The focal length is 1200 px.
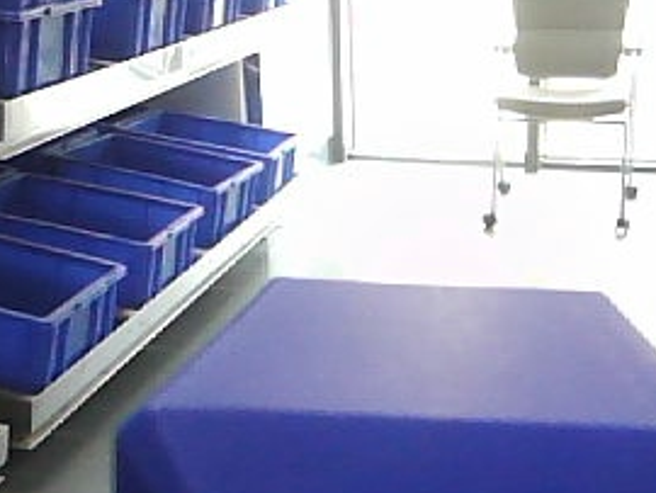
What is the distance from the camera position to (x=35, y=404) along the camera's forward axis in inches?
87.25

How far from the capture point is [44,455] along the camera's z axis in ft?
8.261

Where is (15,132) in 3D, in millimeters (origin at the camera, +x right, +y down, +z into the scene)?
(-532, -195, 2130)

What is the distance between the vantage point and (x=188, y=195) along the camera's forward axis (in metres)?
3.070

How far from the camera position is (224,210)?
318.5cm

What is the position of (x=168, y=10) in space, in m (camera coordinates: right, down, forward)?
(-0.351, -0.524, 2.747)

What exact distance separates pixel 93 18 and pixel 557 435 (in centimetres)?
253.8

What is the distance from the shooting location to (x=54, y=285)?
2510mm

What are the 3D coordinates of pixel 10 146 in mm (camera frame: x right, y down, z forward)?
(-537, -168, 2114)

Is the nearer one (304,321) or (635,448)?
(635,448)

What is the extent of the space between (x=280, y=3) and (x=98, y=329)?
1.478 m

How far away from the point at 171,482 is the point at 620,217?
4.125m

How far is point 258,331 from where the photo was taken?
0.339ft

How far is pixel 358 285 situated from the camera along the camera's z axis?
0.119m

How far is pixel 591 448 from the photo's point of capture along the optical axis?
80 mm

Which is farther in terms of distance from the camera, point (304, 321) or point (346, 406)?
point (304, 321)

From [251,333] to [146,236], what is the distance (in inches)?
112.04

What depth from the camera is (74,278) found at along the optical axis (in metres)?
2.496
